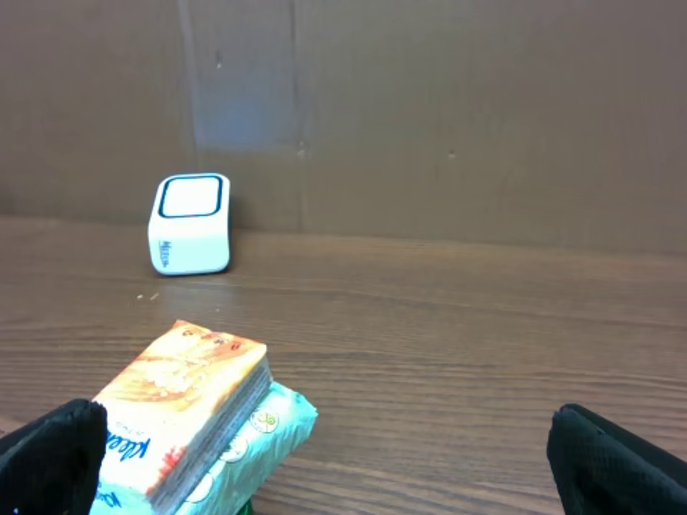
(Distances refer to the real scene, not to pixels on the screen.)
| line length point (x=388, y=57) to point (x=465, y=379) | 370 millimeters |
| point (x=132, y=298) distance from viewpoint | 495 millimeters |
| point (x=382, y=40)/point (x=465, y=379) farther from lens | Point (x=382, y=40) |
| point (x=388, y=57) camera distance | 538 millimeters |
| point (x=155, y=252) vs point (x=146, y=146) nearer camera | Point (x=155, y=252) |
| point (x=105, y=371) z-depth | 388 millimeters |
